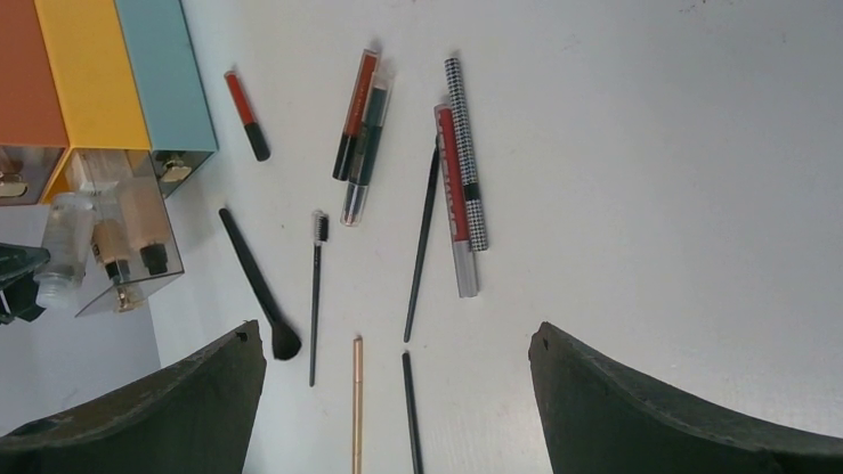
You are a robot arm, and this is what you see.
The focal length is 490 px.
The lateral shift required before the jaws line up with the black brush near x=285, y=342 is 11.7 cm to the left.
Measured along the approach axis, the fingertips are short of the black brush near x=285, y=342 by 18.0 cm.
